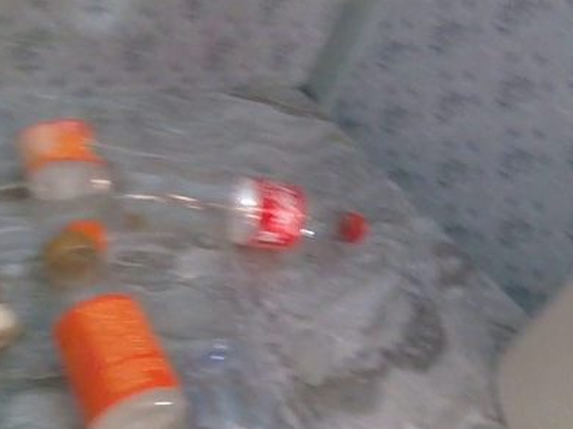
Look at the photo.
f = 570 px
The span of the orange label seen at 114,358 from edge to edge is 5.5 cm.
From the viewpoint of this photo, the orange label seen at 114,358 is 32.6 cm away.
